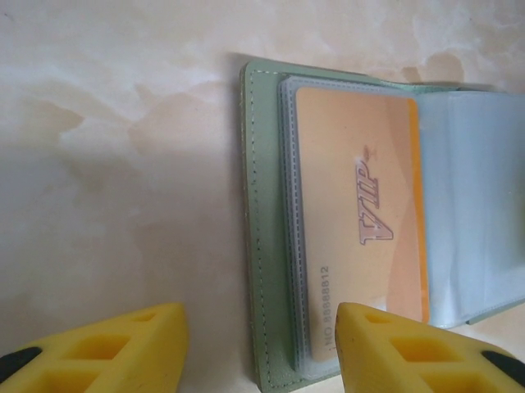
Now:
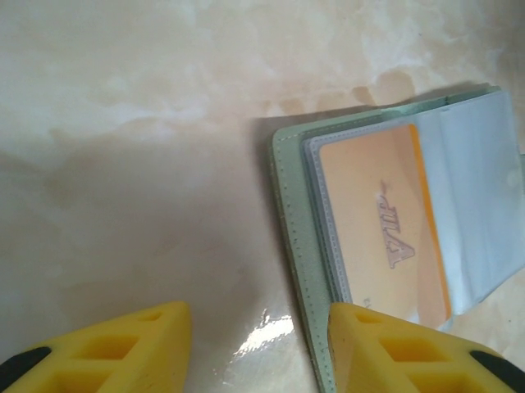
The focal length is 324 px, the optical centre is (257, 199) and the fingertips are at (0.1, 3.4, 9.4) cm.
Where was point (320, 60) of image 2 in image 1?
[373, 40]
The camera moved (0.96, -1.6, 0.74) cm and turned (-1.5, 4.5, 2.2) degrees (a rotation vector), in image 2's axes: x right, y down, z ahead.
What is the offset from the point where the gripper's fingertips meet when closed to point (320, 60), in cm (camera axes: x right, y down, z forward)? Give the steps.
Match in image 1: (373, 40)
Lens distortion: small
With the camera's turn undone = (373, 40) rotated by (1.5, -4.5, -2.2) degrees = (340, 29)
Shift in y = 29 − 60 = -31 px
Pixels from centre = 29 − 199 = -170 px
Depth = (focal length × move down − pixels from centre × move ahead) / shift = (324 × (-1.6) − (-170) × 0.74) / (-31) = (-518.4 − (-125.8)) / (-31) = -392.6 / (-31) = 12.7 cm
Right of the camera = (x − centre x) × depth / focal length = (320 − 257) × 12.7 / 324 = 2.5 cm
Down from the camera = (y − centre y) × depth / focal length = (60 − 199) × 12.7 / 324 = -5.4 cm
Offset = (right, down, depth) − fingertips = (2.5, -5.4, 12.7) − (0.1, 3.4, 9.4) = (2.4, -8.8, 3.3) cm
Would the fingertips close on that exact spot? no
